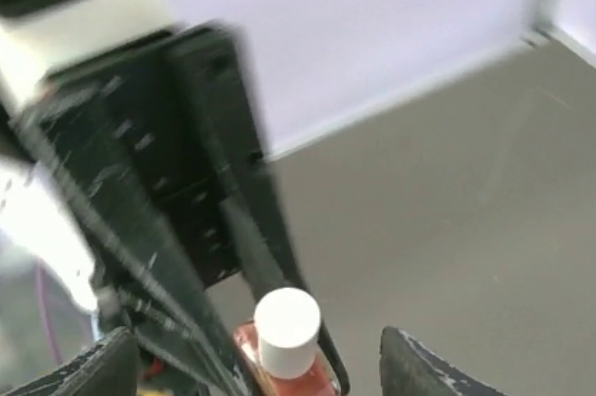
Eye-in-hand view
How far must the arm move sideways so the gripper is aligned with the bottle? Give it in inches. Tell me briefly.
Close to 0.2 inches to the right.

